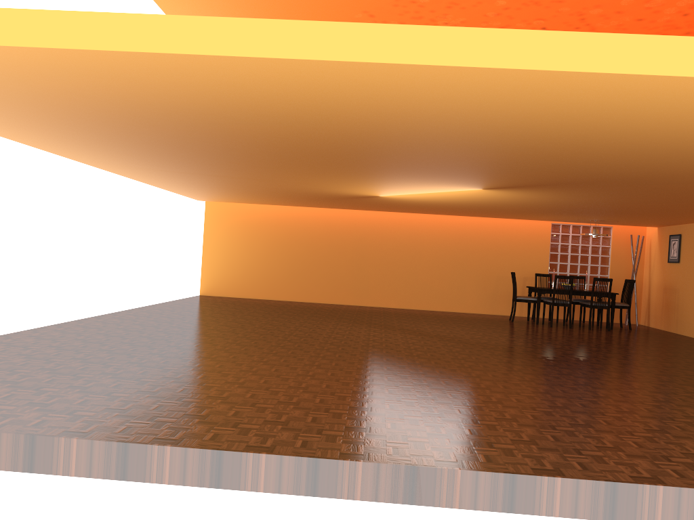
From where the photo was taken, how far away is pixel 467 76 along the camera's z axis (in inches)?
106

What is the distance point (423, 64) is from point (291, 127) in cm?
161

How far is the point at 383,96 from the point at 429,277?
801 centimetres

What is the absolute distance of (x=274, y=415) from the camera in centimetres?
323

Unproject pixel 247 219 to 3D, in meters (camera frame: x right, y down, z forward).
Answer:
(-1.85, -0.76, 11.10)

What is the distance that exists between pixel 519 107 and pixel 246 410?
86.2 inches

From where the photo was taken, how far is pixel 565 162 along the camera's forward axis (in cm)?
468

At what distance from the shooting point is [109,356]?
4.61 metres

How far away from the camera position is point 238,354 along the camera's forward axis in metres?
5.05

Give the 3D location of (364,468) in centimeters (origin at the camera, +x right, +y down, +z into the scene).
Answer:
(8, 90, 258)

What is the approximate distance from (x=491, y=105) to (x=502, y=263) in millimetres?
8006

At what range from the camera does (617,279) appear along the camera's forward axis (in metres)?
10.7

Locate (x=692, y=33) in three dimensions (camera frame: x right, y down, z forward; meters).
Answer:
(4.68, -3.07, 8.14)

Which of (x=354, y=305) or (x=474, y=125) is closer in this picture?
(x=474, y=125)

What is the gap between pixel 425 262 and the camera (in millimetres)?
10922

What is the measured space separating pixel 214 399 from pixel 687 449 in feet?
8.36

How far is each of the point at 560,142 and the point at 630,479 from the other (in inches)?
87.0

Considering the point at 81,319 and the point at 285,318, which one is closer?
the point at 81,319

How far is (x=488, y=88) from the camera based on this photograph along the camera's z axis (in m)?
2.85

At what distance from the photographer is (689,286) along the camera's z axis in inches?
359

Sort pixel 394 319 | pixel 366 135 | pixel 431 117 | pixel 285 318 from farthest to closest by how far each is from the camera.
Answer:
pixel 394 319 > pixel 285 318 > pixel 366 135 > pixel 431 117

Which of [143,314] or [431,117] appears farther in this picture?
[143,314]

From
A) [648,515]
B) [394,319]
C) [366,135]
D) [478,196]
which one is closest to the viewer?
[648,515]
